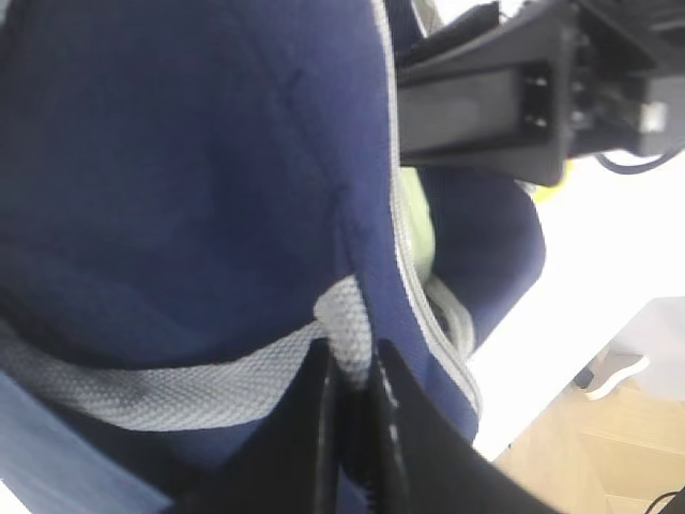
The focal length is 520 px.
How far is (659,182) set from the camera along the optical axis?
0.455m

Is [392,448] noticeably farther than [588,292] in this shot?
No

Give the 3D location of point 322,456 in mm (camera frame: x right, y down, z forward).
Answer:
(-3, 31, 75)

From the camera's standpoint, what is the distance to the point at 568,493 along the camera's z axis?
1.106 meters

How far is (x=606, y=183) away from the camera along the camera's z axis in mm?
430

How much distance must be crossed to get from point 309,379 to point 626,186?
0.425m

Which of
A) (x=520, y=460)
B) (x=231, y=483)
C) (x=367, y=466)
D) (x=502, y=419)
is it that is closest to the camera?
(x=231, y=483)

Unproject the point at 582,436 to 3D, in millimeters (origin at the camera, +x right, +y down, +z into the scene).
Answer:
(517, 424, 1144)

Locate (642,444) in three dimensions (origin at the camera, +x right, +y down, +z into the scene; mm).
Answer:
(677, 463, 1198)

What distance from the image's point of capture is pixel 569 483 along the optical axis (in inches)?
43.77

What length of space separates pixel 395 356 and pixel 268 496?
48mm

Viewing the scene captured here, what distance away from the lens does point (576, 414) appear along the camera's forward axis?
3.762 ft

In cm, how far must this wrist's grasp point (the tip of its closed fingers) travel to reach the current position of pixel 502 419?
26.9

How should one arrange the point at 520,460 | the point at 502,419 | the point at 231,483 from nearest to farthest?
the point at 231,483, the point at 502,419, the point at 520,460

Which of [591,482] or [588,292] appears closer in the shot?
[588,292]

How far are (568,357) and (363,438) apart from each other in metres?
0.329

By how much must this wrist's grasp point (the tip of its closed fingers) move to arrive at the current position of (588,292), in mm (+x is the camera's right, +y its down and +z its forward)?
(184, 9, 282)

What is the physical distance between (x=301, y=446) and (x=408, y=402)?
0.070ft

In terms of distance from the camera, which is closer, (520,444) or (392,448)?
(392,448)

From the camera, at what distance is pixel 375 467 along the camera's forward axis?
0.296 feet

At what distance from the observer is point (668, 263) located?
0.442 m

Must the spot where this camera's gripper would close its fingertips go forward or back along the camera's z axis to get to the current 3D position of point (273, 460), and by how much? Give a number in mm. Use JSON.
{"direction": "back", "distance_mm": 49}

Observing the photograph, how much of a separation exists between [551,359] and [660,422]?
108.8 centimetres

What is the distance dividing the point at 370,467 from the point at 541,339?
0.314 m

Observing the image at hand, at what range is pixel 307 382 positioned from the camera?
9.5cm

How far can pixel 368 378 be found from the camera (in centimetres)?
10.0
